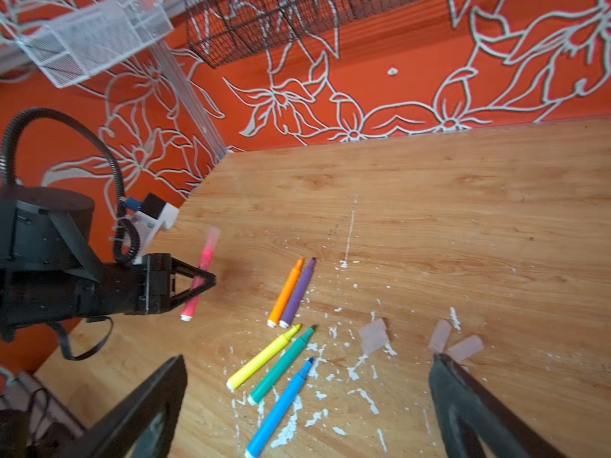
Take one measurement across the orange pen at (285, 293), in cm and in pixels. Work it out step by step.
Real size ≈ 12.4 cm
Edges: (270, 326), (302, 257)
Apparent size = √((302 − 270)² + (326 − 257)²) = 76 px
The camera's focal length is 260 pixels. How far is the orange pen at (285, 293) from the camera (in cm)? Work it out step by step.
Distance = focal length × real size ÷ apparent size = 260 × 12.4 ÷ 76 = 42.4 cm
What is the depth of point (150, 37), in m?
0.632
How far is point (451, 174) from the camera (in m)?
0.497
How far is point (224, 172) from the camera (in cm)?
83.0
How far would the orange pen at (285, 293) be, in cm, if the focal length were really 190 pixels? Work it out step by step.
Distance = focal length × real size ÷ apparent size = 190 × 12.4 ÷ 76 = 31.0 cm
